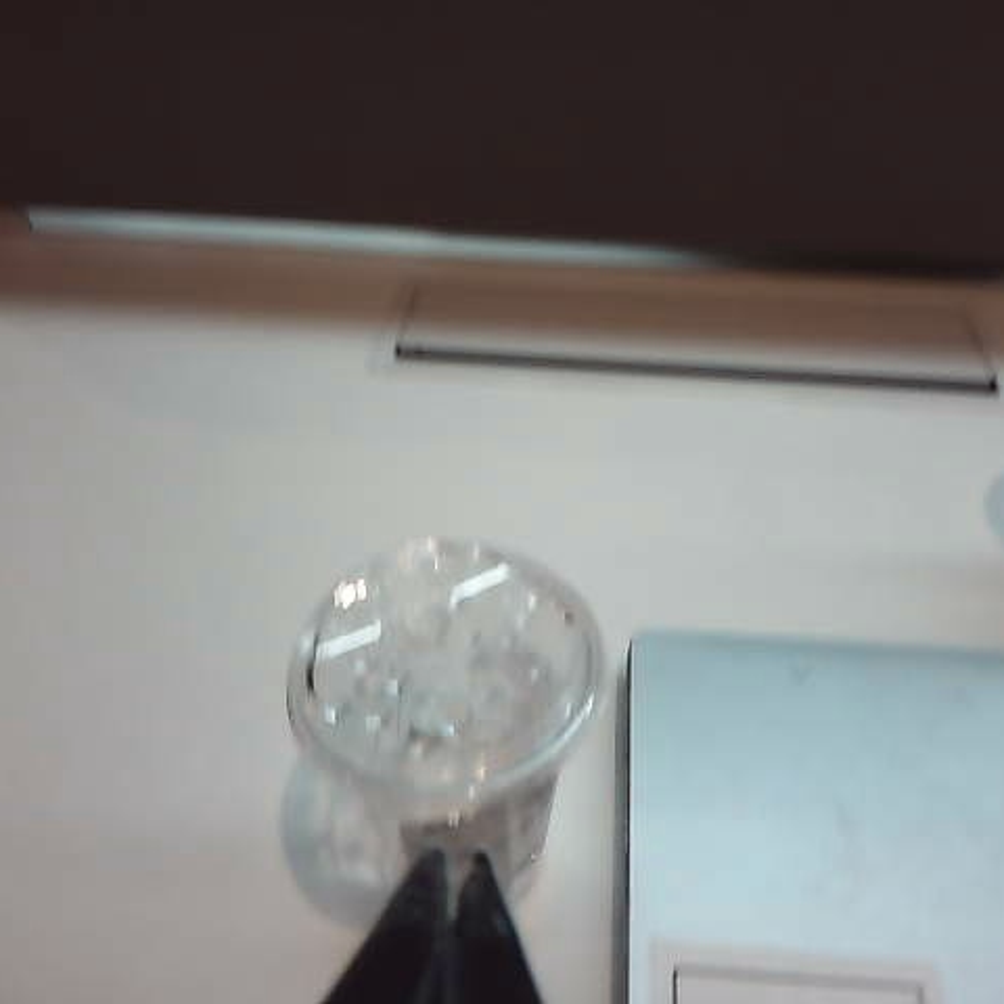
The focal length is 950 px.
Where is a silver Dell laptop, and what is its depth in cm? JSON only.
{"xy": [866, 818], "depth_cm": 34.5}
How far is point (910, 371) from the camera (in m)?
0.602
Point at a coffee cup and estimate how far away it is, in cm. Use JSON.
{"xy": [444, 693], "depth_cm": 27.3}
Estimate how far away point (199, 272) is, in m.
0.682
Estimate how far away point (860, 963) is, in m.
0.307
